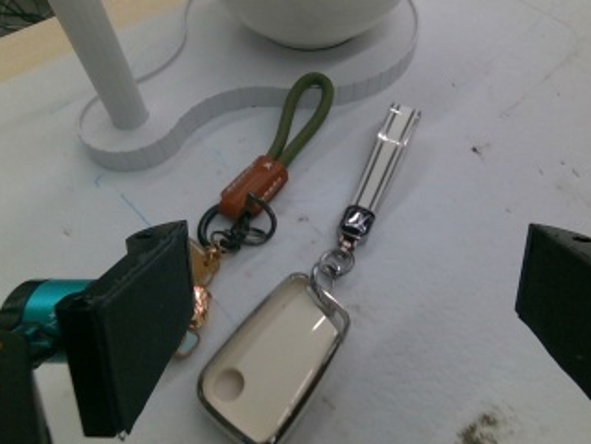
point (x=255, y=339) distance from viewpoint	16.5 centimetres
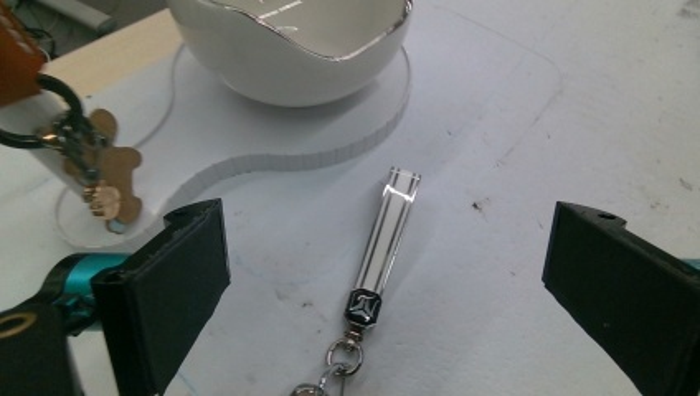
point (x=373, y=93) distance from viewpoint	24.0 centimetres
